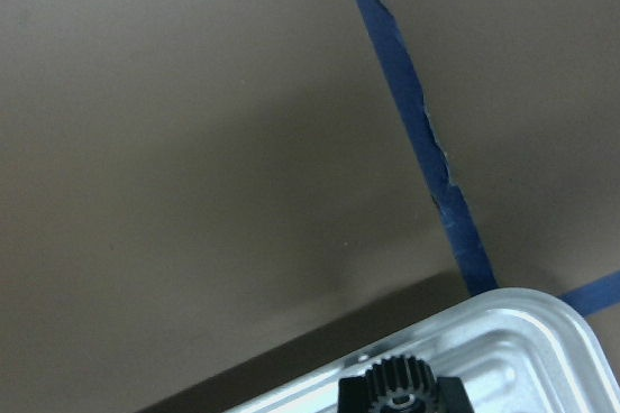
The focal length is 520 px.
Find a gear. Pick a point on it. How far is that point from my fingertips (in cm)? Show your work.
Where the fingertips would meet: pixel (400, 411), depth ≈ 16.0 cm
Gear: pixel (400, 383), depth ≈ 15.0 cm
Forward = object depth − fingertip depth = 15.0 − 16.0 = -1.0 cm
Right of the fingertips ≈ -0.1 cm
Down from the fingertips ≈ -1.2 cm
Distance = √(forward² + right² + down²) = √((-1.0)² + (-0.1)² + (-1.2)²) = 1.6 cm
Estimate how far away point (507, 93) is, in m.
0.182
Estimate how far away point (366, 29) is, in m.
0.182
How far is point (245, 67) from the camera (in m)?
0.181
